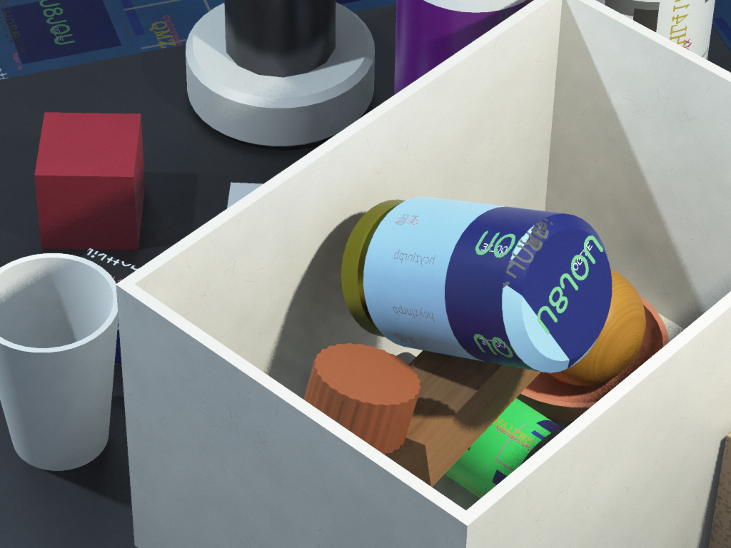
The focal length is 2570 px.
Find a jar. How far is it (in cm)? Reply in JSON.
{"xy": [479, 281], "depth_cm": 111.8}
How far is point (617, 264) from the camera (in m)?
1.339
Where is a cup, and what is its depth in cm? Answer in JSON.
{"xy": [61, 379], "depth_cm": 120.1}
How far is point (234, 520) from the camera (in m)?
1.138
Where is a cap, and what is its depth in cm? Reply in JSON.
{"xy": [365, 392], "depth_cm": 112.6}
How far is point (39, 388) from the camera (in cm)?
120.5
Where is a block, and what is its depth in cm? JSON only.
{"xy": [90, 180], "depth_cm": 133.8}
